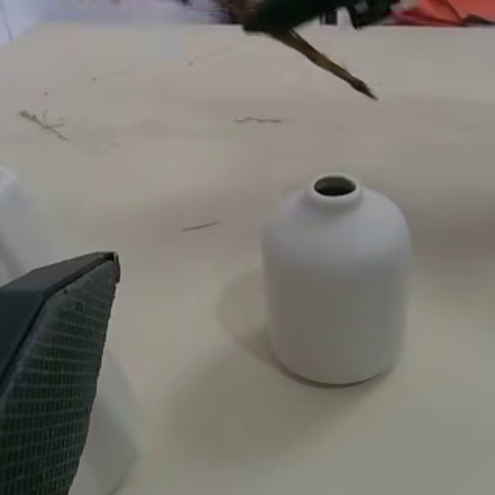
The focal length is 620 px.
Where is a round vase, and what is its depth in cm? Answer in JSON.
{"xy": [336, 244], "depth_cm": 26.3}
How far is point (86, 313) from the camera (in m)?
0.089
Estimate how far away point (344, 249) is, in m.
0.261
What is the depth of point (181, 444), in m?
0.284
